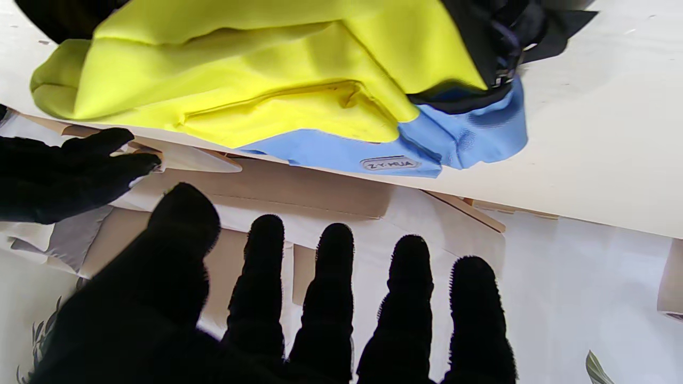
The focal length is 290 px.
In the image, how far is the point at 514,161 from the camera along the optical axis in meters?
0.357

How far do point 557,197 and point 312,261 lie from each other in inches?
17.51

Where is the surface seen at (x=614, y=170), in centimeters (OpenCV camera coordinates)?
(31.6, -3.0, 31.4)

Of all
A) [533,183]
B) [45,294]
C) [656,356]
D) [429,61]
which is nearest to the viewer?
[429,61]

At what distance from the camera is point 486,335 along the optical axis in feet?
0.332

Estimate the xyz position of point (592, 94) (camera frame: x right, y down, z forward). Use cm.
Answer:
(20.1, -7.8, 21.7)

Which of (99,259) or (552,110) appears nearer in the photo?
(552,110)

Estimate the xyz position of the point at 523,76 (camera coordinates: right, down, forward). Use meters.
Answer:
(0.149, -0.092, 0.218)

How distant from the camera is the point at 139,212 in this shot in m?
0.777

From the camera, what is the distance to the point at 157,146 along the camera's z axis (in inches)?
28.02

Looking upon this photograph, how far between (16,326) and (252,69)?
1.022m

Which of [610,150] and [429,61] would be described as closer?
[429,61]

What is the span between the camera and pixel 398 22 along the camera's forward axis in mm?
139

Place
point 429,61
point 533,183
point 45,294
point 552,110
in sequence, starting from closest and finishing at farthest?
point 429,61
point 552,110
point 533,183
point 45,294

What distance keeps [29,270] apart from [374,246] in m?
0.932

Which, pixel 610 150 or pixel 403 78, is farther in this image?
pixel 610 150

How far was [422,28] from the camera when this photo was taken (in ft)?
0.460

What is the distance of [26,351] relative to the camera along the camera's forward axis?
69.4 cm

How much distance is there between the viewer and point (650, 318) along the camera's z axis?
1.739 ft

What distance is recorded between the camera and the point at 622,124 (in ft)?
0.786

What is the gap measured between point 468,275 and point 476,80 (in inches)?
4.28

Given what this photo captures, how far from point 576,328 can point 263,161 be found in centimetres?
71.8

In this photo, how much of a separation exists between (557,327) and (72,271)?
1133mm
